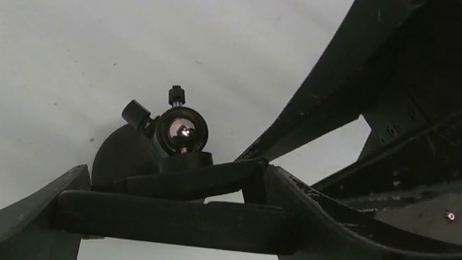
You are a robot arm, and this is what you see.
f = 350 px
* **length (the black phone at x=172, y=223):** 0.07 metres
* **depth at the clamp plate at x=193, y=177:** 0.15 metres
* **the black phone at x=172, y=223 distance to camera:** 0.10 metres
